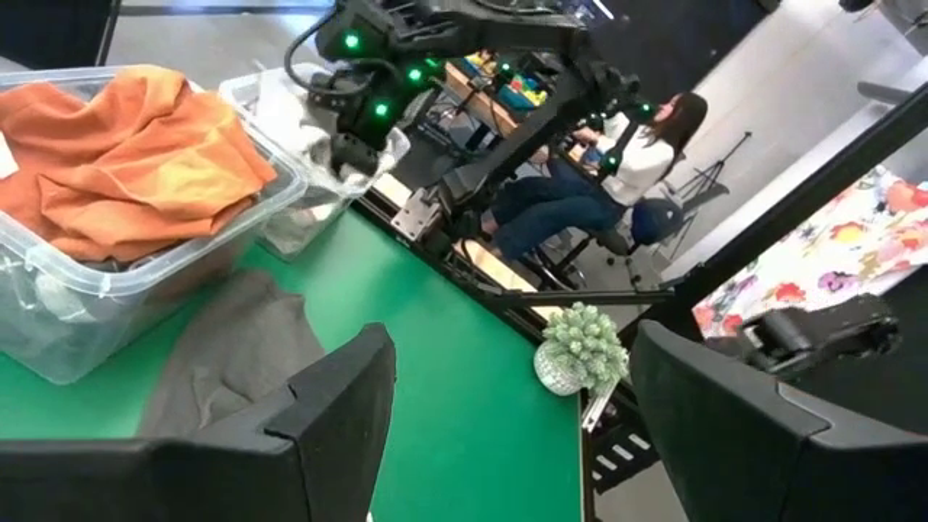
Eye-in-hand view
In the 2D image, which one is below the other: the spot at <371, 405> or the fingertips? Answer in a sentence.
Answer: The spot at <371, 405> appears below the fingertips in the 2D image.
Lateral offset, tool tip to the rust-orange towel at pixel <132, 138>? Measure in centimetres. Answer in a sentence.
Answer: The left/right gap between the gripper fingers and the rust-orange towel at pixel <132, 138> measures 28.9 cm to the left.
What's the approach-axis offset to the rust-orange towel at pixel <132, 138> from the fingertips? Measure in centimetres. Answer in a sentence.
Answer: Looking down the gripper's axis, the fingertips are behind the rust-orange towel at pixel <132, 138> by 29.8 cm.
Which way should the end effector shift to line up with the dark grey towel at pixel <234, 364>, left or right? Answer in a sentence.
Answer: To center on the dark grey towel at pixel <234, 364>, the arm must translate left.
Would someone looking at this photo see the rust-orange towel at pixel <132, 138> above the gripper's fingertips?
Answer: Yes.
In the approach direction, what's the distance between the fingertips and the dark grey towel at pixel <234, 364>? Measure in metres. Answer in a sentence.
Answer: Moving straight along its axis, the tool tip reaches the level of the dark grey towel at pixel <234, 364> after 0.304 m.
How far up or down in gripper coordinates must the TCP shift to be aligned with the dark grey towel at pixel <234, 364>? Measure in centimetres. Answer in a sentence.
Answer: In the gripper's own frame, the vertical correction needed to align with the dark grey towel at pixel <234, 364> is 19.5 cm down.
